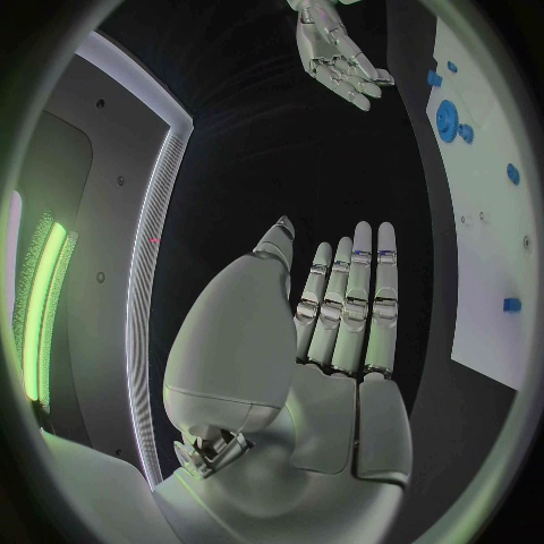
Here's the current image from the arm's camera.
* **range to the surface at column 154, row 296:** 1020 mm
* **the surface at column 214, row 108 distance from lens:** 1044 mm
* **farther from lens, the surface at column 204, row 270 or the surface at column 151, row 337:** the surface at column 151, row 337
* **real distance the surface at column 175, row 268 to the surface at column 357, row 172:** 1155 mm
